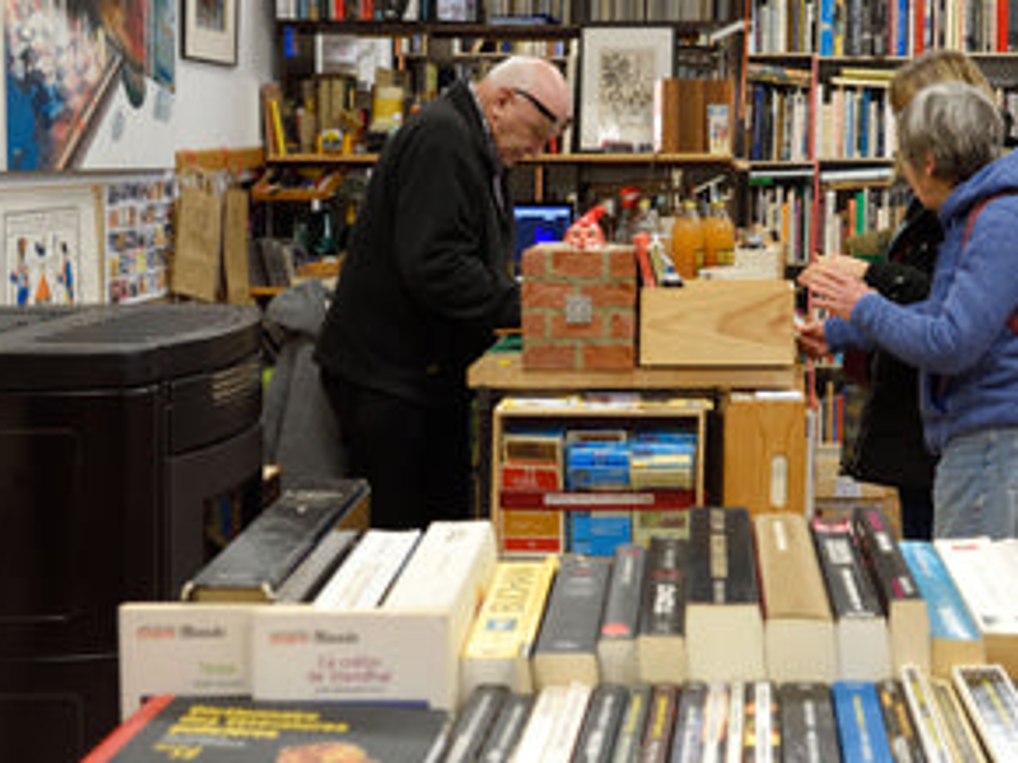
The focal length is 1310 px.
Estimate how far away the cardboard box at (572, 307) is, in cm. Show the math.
Endpoints: (568, 243), (568, 372)
Real size ≈ 28.3 cm
Size in pixels = 372 − 243 = 129 px
Distance from the camera = focal length × real size / size in pixels = 1310 × 28.3 / 129 = 287.4 cm
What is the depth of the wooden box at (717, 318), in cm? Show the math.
Endpoints: (639, 323), (794, 323)
Real size ≈ 34.3 cm
Size in pixels = 794 − 639 = 155 px
Distance from the camera = focal length × real size / size in pixels = 1310 × 34.3 / 155 = 289.9 cm
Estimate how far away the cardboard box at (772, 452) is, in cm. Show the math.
Endpoints: (766, 392), (766, 512)
Real size ≈ 26.1 cm
Size in pixels = 512 − 392 = 120 px
Distance from the camera = focal length × real size / size in pixels = 1310 × 26.1 / 120 = 284.9 cm
